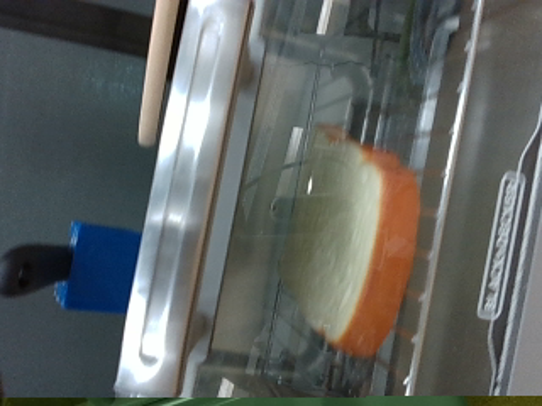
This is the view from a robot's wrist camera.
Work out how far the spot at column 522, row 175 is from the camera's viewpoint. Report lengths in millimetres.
About 249 mm.
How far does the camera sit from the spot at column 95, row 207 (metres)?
About 0.566 m.
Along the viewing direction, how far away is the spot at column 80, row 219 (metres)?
About 0.566 m.
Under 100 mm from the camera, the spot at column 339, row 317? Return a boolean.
False
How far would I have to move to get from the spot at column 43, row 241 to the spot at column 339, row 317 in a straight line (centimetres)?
About 42.1 cm.
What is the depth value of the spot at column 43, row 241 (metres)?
About 0.563 m.
